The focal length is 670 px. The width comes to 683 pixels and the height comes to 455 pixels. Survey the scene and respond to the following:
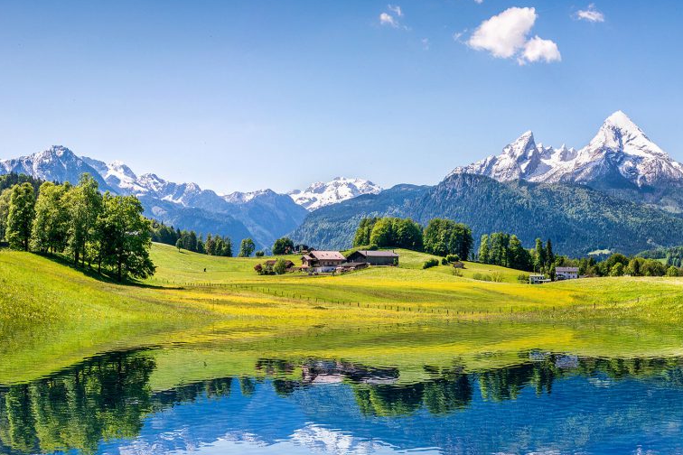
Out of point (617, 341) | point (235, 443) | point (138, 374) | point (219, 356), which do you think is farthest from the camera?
point (617, 341)

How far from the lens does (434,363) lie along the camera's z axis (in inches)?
2094

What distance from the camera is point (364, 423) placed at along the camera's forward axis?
33.4m

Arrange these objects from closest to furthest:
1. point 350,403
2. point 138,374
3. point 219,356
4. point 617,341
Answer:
point 350,403 < point 138,374 < point 219,356 < point 617,341

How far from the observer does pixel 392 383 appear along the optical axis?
44213mm

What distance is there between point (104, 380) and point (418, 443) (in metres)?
24.6

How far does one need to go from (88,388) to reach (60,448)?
13.7 metres

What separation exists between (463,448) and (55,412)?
69.1 feet

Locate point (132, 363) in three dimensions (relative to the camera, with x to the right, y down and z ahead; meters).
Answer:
(-16.11, 10.55, 52.44)

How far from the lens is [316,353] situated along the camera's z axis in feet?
193

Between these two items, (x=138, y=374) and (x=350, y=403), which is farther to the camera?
(x=138, y=374)

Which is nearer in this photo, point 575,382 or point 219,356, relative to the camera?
point 575,382

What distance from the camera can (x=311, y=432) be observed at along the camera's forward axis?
105ft

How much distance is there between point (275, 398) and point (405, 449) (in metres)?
12.9

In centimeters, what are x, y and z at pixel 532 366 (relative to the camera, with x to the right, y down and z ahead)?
(1498, 1094, 5105)

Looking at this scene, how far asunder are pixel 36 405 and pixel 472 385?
2557 cm

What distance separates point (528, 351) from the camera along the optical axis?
60.5 metres

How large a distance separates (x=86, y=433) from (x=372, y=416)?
13823 mm

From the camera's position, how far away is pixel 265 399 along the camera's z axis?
39.5 meters

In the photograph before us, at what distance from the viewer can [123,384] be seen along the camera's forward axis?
43.8 m

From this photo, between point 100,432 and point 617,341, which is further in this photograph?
point 617,341

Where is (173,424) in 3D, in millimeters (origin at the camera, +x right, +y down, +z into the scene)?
(-8386, 9881, 33603)

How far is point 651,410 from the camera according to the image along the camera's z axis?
34.8m
